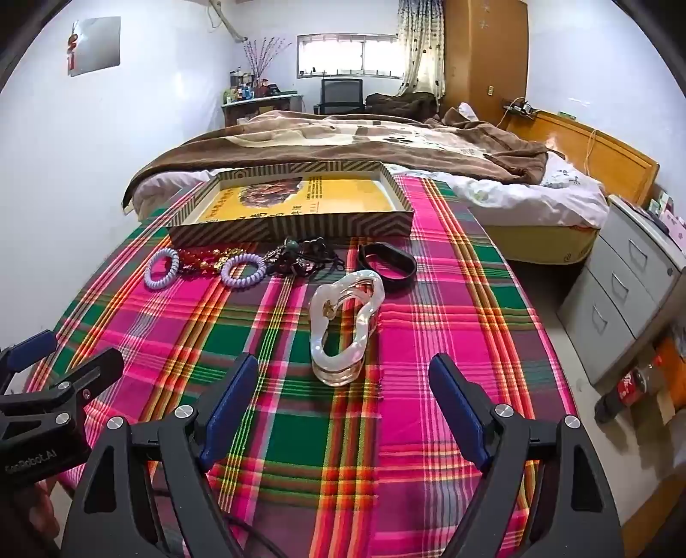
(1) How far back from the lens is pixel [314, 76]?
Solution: Seen from the camera, pixel [314, 76] lies at a depth of 2.143 metres.
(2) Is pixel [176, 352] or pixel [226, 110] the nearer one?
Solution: Between pixel [176, 352] and pixel [226, 110], the one closer to the camera is pixel [176, 352].
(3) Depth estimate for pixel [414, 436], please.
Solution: The photo places pixel [414, 436] at a depth of 0.148 metres.
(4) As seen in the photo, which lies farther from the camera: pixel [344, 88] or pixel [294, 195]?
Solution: Between pixel [344, 88] and pixel [294, 195], the greater distance from the camera belongs to pixel [344, 88].
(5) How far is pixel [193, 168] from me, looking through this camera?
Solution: Measured from the camera, pixel [193, 168] is 0.694 metres away.
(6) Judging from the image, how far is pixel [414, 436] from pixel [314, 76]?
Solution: A straight line from pixel [414, 436] to pixel [314, 76] would be 3.103 metres long.
